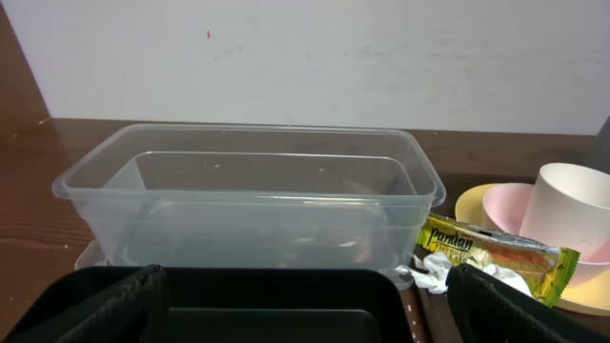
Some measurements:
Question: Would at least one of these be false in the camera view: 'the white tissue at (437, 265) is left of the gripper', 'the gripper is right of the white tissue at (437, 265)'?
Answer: yes

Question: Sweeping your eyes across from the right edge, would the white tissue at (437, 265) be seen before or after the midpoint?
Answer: before

